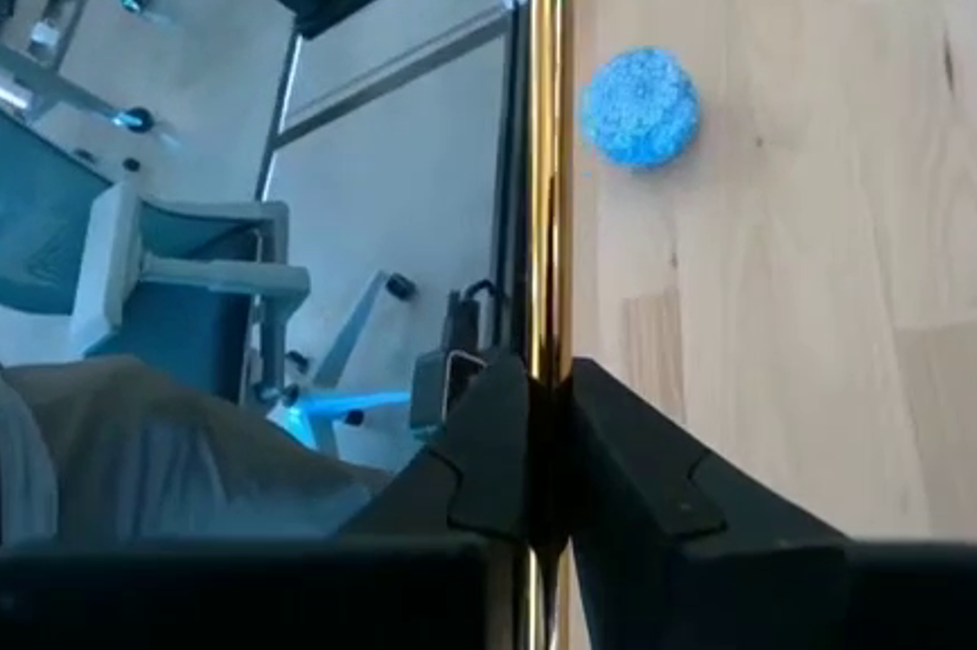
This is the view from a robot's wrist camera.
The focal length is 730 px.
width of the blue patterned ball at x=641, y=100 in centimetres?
6.5 centimetres
